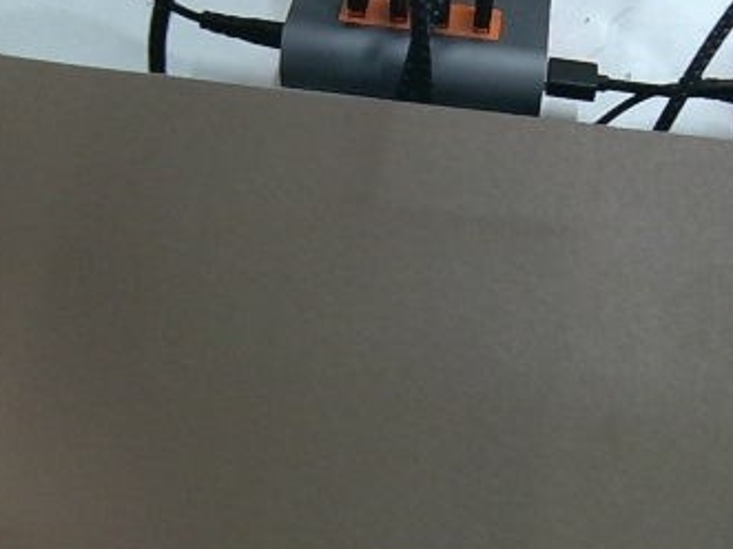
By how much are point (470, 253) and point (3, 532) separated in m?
0.13

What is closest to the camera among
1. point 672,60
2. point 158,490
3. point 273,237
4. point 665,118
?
point 158,490

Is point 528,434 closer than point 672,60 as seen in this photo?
Yes

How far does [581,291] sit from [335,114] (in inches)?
3.16

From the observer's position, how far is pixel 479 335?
0.829 ft

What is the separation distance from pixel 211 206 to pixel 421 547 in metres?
0.10

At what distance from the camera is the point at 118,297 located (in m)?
0.26

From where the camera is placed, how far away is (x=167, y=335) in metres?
0.26

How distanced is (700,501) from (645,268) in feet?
0.20

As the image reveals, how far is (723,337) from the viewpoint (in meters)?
0.25

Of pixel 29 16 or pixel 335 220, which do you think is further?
pixel 29 16

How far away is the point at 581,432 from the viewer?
243 mm

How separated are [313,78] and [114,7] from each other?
0.10 m

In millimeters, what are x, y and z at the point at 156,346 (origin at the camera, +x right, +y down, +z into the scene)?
(-51, 18, 255)

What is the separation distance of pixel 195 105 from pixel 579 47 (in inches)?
7.12

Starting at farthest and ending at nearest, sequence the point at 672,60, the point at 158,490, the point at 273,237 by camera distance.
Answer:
1. the point at 672,60
2. the point at 273,237
3. the point at 158,490

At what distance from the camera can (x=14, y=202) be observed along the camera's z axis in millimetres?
269

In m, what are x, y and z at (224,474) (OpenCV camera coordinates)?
(-0.033, 0.047, 0.243)

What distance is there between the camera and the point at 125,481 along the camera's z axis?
244 millimetres

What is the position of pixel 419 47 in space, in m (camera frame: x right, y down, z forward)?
(0.016, -0.066, 0.298)

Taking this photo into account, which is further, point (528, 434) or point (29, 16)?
point (29, 16)

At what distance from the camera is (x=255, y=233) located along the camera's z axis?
0.26 m

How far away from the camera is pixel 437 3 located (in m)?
0.31
